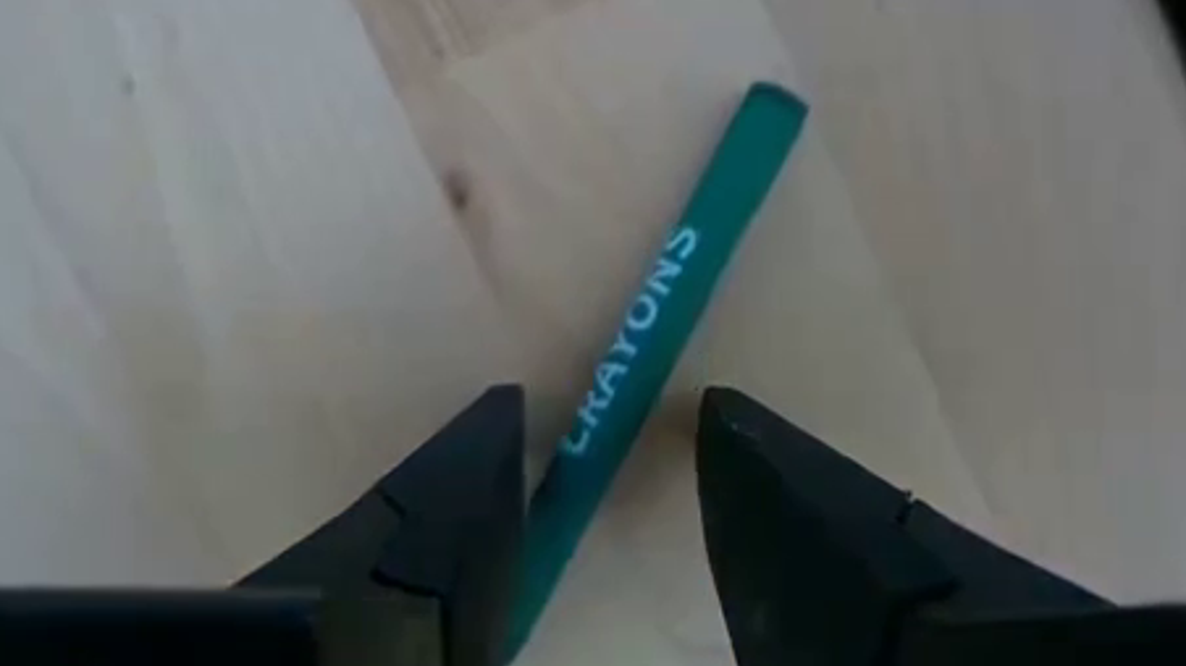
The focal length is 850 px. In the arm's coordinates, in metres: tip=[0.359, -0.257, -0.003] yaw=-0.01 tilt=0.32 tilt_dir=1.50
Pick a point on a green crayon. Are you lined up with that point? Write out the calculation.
Green crayon: at (667, 315)
Spot straight below the gripper: (616, 432)
Offset right in the image: about 0.007 m
Offset up in the image: about 0.015 m
Image right, in the arm's axes = (cos(yaw), sin(yaw)) = (cos(-0.01), sin(-0.01)) = (1.000, -0.010)
Image up, in the arm's axes = (-sin(yaw), cos(yaw)) = (0.010, 1.000)
Move = offset right * image right + offset up * image up = 0.007 * (1.000, -0.010) + 0.015 * (0.010, 1.000) = (0.007, 0.015) m
Goal = tip + move = (0.359, -0.257) + (0.007, 0.015) = (0.366, -0.242) m
Distance to move = sqrt(0.007^2 + 0.015^2) = 0.017 m
Lined up (within 0.02 m)? 0.017 < 0.02, so yes
